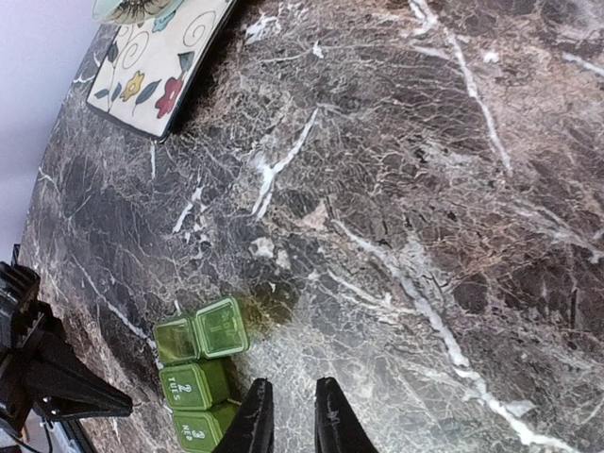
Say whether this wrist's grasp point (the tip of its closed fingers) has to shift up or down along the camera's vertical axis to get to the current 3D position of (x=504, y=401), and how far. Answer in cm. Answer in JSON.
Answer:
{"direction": "down", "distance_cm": 2.5}

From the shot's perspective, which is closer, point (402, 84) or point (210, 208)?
point (402, 84)

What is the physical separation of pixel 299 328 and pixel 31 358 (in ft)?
0.611

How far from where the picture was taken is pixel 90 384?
176 mm

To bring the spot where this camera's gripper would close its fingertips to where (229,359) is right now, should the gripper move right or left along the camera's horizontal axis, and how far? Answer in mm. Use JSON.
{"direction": "left", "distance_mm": 39}

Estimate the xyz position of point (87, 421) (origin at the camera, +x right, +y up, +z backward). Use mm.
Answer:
(-241, -227, -278)

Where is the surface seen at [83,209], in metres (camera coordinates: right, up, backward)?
(-0.232, 0.019, -0.306)

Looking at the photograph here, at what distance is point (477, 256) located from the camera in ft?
0.409

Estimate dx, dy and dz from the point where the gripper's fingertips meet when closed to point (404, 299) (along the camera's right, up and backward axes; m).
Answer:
(0.050, 0.019, -0.045)

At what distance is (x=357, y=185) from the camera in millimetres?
157

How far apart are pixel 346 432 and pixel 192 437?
0.146 meters

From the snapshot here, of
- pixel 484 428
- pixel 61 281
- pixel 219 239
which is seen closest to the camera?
pixel 484 428

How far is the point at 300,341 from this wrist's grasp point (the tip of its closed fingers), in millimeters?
69

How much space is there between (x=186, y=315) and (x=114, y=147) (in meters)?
0.206

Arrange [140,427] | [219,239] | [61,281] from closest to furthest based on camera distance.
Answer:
[219,239] < [140,427] < [61,281]

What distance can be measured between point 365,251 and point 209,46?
0.176 meters

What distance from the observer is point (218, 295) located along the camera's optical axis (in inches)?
7.59

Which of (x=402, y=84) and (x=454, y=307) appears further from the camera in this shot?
(x=402, y=84)

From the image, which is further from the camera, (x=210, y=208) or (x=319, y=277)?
(x=210, y=208)

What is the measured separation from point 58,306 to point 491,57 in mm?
483

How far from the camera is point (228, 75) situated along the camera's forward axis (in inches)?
8.40

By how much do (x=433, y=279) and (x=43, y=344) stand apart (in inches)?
9.84

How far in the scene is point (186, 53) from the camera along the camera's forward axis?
228mm

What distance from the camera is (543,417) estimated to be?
3.81 inches

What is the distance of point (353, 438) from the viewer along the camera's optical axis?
0.199ft

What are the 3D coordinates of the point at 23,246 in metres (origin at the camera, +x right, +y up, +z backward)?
(-0.491, -0.035, -0.446)

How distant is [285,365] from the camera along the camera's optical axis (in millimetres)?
164
